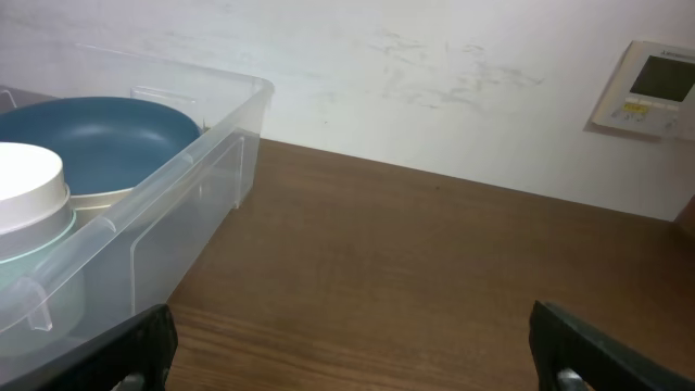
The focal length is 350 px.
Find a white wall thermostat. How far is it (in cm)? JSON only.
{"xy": [647, 101], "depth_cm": 53.4}
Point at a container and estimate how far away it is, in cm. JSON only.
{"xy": [124, 260], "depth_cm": 20.4}
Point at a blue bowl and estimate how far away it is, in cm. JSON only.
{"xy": [114, 136], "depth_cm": 42.7}
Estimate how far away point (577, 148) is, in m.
0.586
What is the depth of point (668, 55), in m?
0.503
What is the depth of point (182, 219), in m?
0.278
